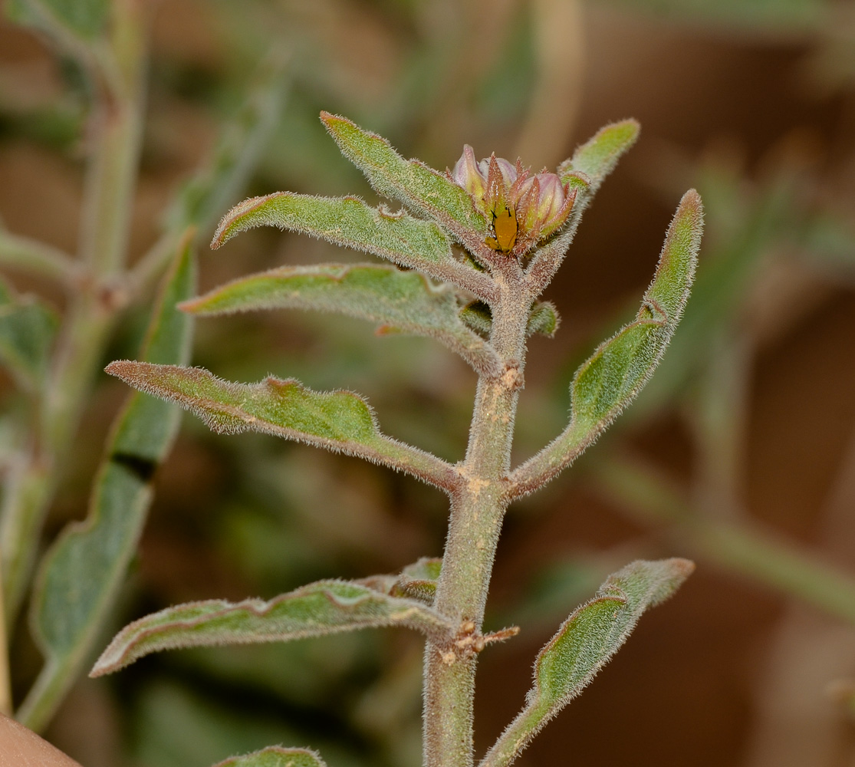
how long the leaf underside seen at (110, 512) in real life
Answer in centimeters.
2.9 centimeters
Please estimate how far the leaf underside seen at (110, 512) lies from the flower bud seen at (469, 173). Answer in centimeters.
3.0 centimeters
